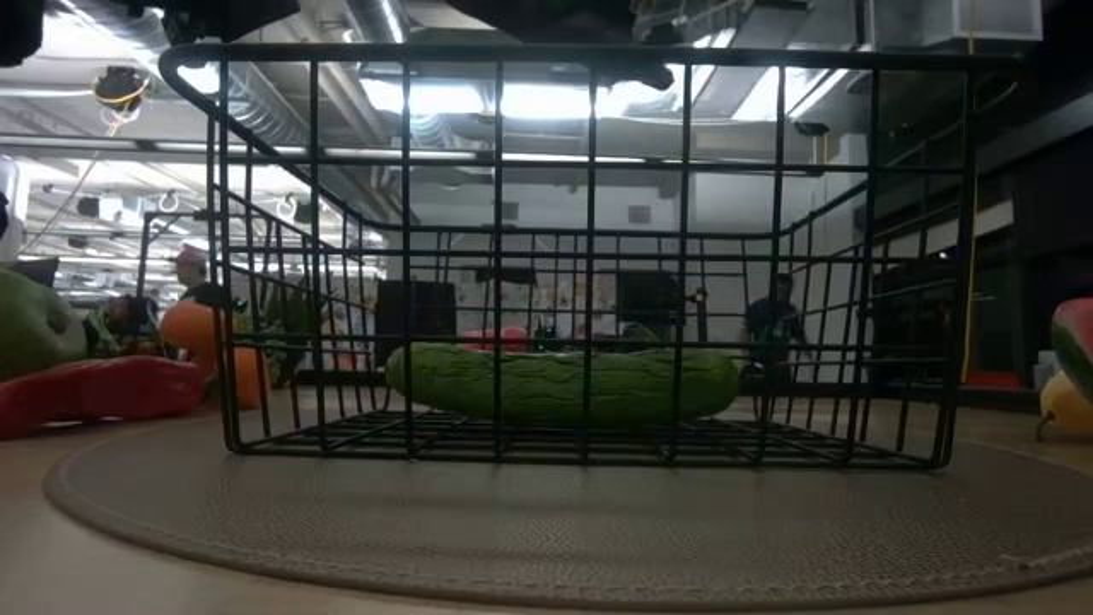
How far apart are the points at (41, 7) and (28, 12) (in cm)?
4.5
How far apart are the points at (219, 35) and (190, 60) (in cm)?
3.7
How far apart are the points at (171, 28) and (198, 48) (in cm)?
2.5
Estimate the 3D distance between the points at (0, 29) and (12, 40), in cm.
1.0
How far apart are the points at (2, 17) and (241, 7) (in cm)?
16.9
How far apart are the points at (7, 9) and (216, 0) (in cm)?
14.7
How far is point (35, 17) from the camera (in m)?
0.402
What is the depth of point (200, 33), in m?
0.489
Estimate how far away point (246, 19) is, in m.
0.499
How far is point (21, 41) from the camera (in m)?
0.399
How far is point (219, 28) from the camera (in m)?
0.497
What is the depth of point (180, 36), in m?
0.488
